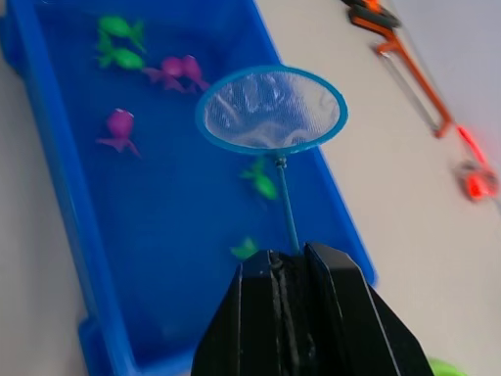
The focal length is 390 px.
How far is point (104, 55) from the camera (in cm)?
28.6
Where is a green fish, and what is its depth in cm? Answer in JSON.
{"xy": [115, 25], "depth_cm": 29.1}
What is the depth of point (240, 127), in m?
0.190
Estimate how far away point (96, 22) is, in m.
0.292
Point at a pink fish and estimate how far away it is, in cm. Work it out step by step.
Pixel: (120, 122)
Opposite edges: (117, 150), (132, 114)
Size in the image = √((132 − 117)² + (150 − 114)²) = 39 px
Actual size ≈ 2.8 cm
Distance from the camera = focal length × actual size ÷ size in the image = 390 × 2.8 ÷ 39 = 28.0 cm
